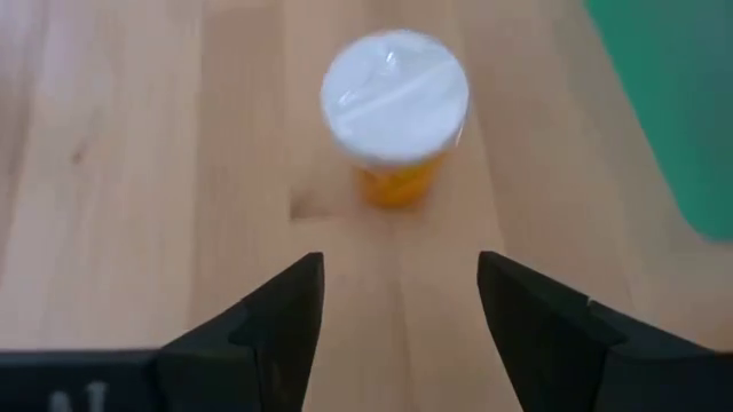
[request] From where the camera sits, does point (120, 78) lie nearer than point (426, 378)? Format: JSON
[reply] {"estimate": false}
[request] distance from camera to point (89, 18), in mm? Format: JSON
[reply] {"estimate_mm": 212}
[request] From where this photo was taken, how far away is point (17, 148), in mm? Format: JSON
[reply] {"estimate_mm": 191}
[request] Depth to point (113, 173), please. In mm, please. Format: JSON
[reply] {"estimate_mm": 184}
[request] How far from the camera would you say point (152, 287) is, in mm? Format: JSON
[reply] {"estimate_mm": 167}
